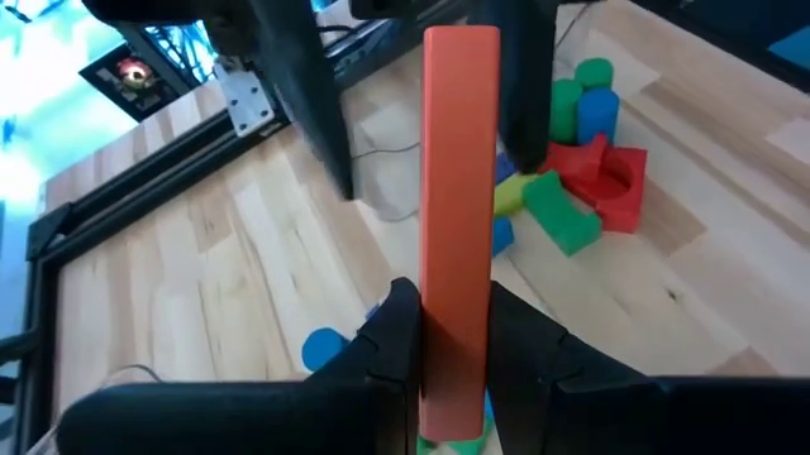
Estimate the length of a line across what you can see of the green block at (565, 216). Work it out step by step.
Real size ≈ 6.5 cm
Opposite edges: (535, 181), (589, 244)
Size in pixels = √((589 − 535)² + (244 − 181)²) = 83 px
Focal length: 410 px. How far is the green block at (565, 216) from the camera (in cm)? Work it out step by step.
Depth = focal length × real size ÷ size in pixels = 410 × 6.5 ÷ 83 = 32.1 cm
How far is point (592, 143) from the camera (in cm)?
31.8
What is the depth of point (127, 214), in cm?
49.5
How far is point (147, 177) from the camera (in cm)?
52.0
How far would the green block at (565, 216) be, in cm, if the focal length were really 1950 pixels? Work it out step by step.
Depth = focal length × real size ÷ size in pixels = 1950 × 6.5 ÷ 83 = 152.7 cm
